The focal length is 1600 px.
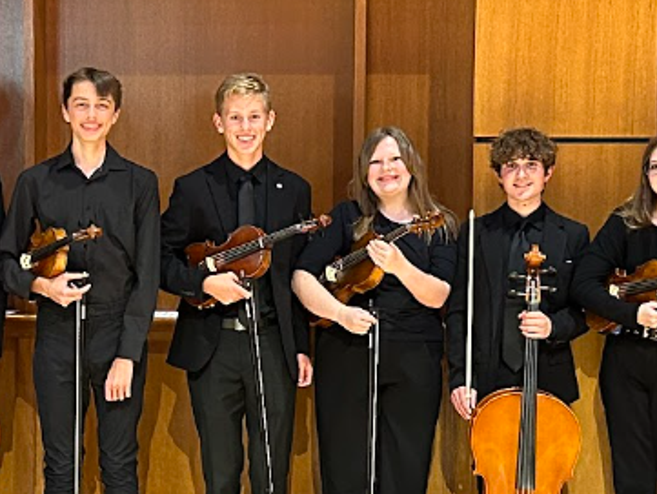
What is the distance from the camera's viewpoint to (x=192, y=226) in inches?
155

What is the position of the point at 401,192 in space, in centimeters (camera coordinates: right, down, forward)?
(17, -13, 384)

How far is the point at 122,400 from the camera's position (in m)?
3.86

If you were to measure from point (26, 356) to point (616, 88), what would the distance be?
69.5 inches

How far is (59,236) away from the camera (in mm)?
3711

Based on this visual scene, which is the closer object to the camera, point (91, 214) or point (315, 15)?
point (91, 214)

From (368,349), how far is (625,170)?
2.75 feet

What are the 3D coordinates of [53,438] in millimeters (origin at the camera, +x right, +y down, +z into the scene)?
(-663, 461, 3838)

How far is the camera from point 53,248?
146 inches

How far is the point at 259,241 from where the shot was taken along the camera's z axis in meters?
3.68

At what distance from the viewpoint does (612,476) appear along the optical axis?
4.05 metres

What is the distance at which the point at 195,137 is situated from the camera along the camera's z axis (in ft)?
15.3

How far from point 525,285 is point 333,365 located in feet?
1.74

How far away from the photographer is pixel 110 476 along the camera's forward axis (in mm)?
3906

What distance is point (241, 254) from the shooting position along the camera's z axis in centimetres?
372

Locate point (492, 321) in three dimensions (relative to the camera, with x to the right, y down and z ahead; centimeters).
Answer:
(39, 18, 387)

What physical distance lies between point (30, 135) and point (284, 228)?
3.64ft

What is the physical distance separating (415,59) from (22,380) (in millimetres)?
1439

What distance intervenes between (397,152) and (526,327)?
0.52 meters

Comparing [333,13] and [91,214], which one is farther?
[333,13]

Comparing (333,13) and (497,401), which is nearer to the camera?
(497,401)
